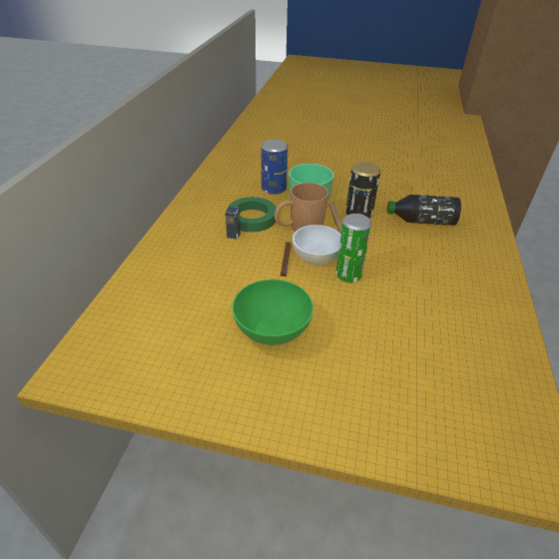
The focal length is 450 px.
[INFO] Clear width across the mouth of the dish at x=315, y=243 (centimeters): 9.9
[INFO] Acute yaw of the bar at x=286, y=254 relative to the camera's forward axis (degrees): 5
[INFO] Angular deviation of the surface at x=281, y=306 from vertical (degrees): 43
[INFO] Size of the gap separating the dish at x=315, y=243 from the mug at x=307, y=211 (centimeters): 1.4
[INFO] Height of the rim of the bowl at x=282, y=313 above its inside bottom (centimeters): 5.9
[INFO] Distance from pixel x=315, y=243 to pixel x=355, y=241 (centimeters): 17.2
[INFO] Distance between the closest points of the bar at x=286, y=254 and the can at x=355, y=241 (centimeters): 9.9
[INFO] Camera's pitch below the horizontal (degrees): 41
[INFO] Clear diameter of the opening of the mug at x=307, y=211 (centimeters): 7.8
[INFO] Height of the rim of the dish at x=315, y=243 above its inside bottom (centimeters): 3.6
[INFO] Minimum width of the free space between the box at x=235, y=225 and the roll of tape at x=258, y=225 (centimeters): 0.9
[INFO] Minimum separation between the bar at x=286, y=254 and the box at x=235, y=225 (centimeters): 10.8
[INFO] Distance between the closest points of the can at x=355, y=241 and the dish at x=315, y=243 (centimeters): 0.9
